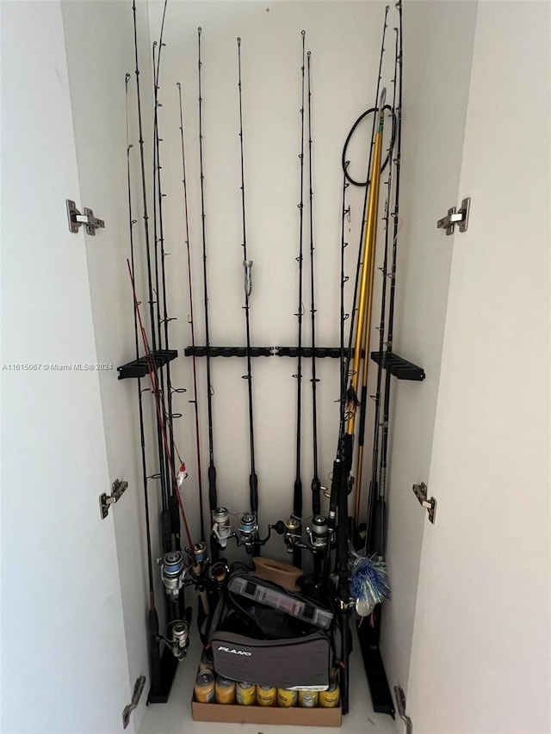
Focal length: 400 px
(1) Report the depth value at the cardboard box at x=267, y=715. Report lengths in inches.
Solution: Depth: 43.8 inches.
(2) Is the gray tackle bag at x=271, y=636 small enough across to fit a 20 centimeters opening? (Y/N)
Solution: N
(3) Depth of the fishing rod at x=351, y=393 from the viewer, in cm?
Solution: Roughly 110.9 centimeters from the viewpoint.
